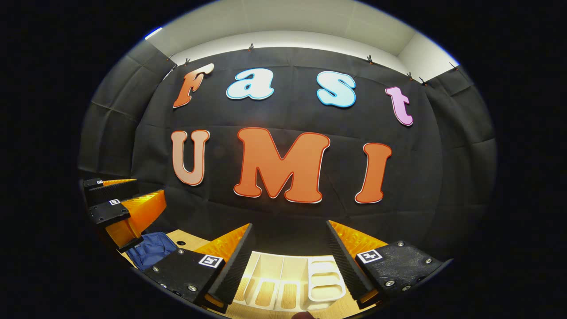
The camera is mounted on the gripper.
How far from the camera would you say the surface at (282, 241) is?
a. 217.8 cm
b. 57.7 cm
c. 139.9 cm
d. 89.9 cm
b. 57.7 cm
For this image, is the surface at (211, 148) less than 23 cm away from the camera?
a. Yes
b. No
b. No
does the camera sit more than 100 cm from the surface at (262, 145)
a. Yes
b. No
b. No
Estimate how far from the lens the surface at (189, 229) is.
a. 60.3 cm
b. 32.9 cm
a. 60.3 cm
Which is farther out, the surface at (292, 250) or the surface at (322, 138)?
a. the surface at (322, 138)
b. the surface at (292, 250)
b. the surface at (292, 250)
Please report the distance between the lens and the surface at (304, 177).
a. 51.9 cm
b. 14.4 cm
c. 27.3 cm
a. 51.9 cm
